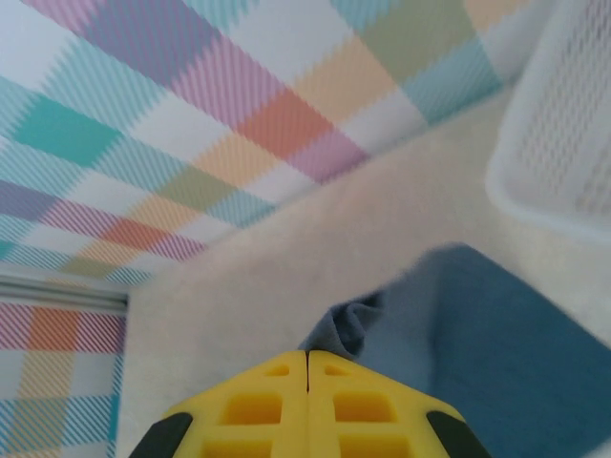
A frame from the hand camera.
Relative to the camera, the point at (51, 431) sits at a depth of 27 in.
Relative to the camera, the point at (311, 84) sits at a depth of 16 in.
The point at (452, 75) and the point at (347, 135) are 5 in apart.
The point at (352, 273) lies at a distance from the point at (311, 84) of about 9 in.
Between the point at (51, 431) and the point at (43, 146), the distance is 22 in.
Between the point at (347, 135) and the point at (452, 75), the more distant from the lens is the point at (347, 135).
